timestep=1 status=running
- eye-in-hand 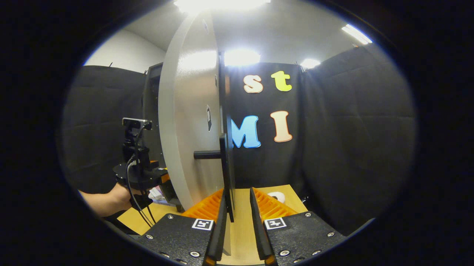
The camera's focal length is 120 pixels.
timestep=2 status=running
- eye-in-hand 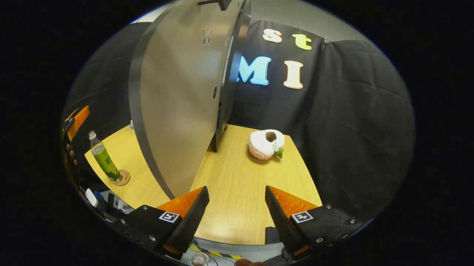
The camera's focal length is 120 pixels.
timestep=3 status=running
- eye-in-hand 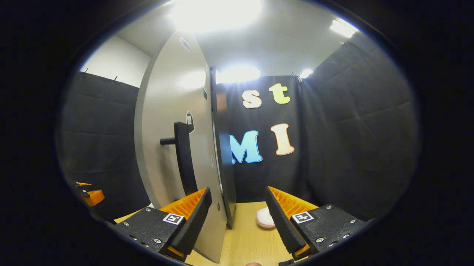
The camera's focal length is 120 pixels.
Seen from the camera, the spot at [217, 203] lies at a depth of 340 mm.
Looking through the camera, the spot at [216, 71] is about 461 mm away.
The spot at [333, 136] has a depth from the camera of 637 mm.
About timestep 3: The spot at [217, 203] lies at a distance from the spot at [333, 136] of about 853 mm.
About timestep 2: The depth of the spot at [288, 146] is 634 mm.
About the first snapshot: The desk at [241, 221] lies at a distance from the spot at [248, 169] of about 506 mm.
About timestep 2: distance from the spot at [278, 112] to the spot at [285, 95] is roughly 159 mm
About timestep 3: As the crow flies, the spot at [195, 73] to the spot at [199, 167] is 299 mm.
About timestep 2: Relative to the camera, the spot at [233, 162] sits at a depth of 465 mm.
